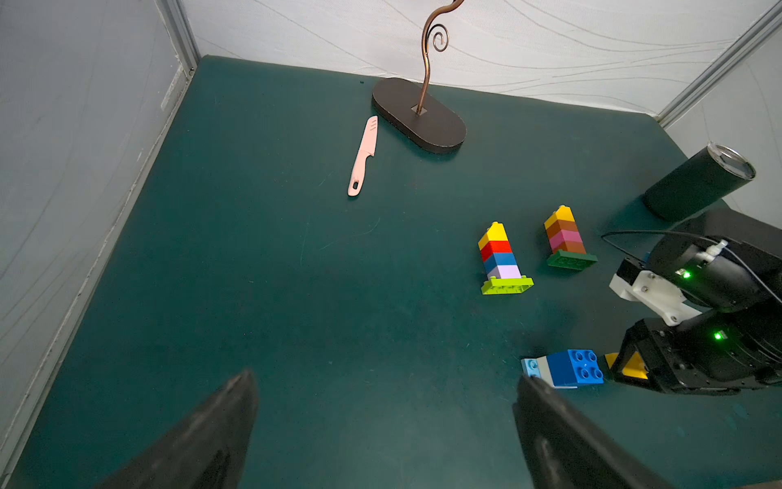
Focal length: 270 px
**I want to know the distance between the gripper fingertips and the blue square lego brick near (574,367). In cm, please. Format: JSON**
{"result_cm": 30.1}

**The yellow square lego brick near (495,233) is on the left or the right of the end effector? Format: JSON**
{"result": "right"}

**How much more must the gripper move forward for its fingers to be level with the yellow square lego brick near (495,233)? In cm, please. Format: JSON**
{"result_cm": 30.8}

